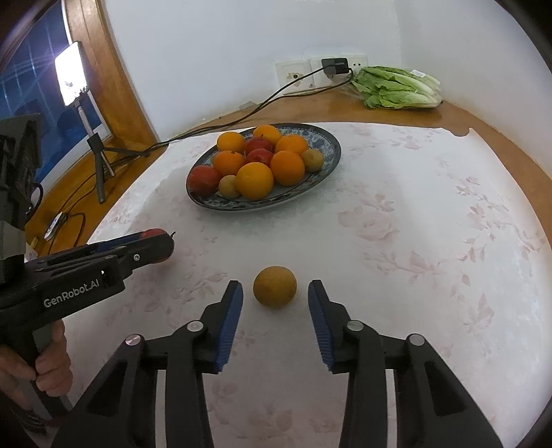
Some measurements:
- 20 cm: is point column 179, row 160 farther than that from the camera?
- yep
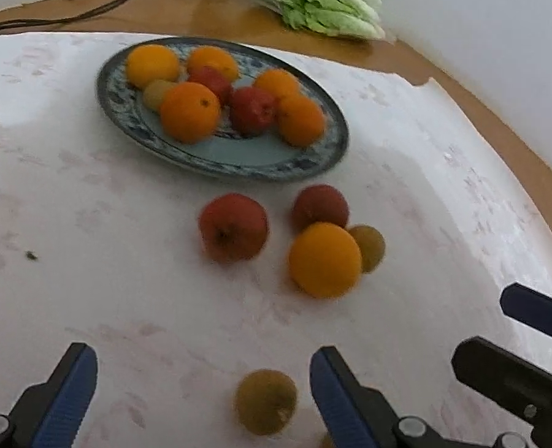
- 20 cm: is the blue-patterned plate located at column 325, row 155 farther than that from the camera?
- yep
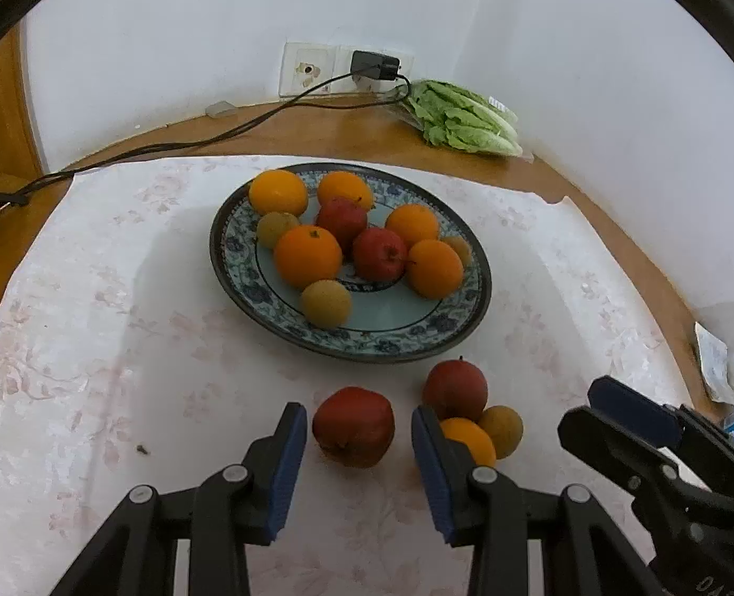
- 10 cm: is the plate located at column 439, row 326 farther than that from the camera?
- yep
